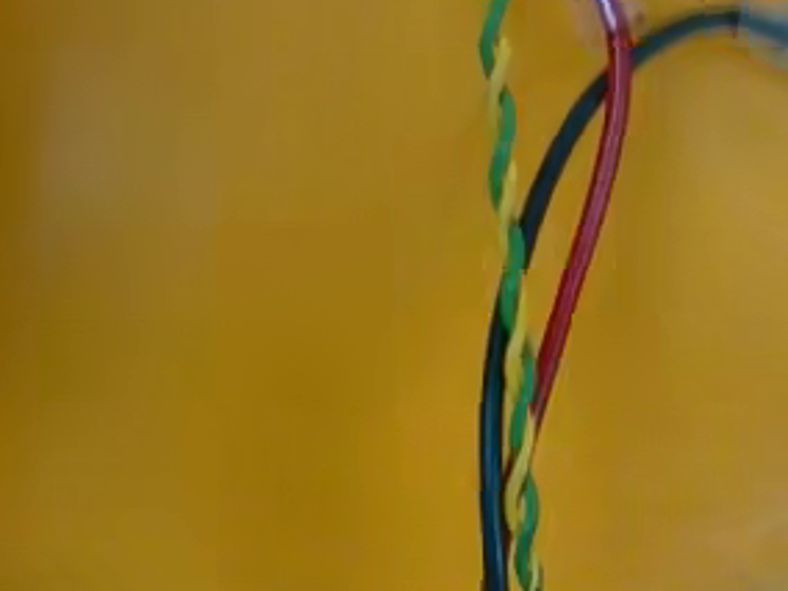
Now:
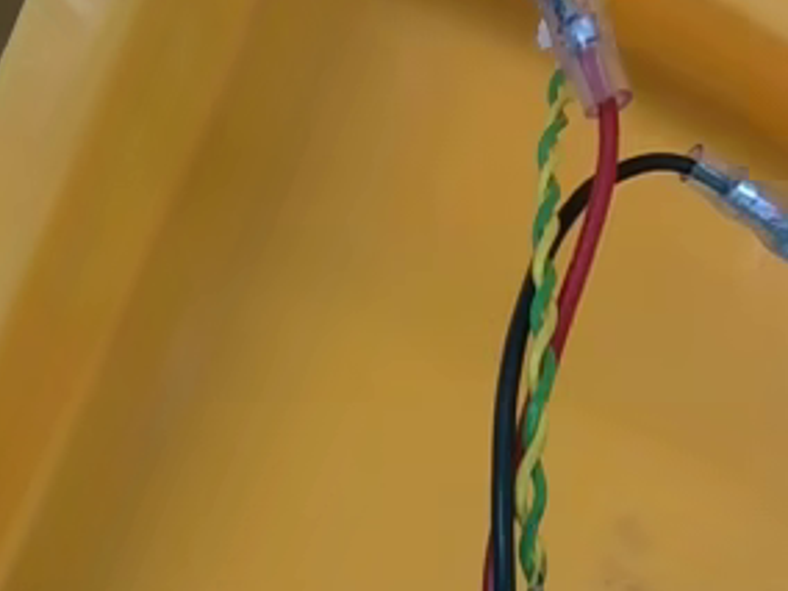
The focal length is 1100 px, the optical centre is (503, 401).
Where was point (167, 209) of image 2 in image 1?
out of view
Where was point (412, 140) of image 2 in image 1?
out of view
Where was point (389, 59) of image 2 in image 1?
out of view
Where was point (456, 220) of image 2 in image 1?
out of view
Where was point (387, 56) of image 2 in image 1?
out of view
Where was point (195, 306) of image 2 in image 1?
out of view
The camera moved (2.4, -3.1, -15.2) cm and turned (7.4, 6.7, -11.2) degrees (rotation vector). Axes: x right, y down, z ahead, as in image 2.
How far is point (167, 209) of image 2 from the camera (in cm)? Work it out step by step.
Same point in image 1: out of view, so can't triangulate
Estimated depth ≈ 24.1 cm
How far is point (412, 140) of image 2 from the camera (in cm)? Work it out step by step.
Same point in image 1: out of view, so can't triangulate
Estimated depth ≈ 24.0 cm
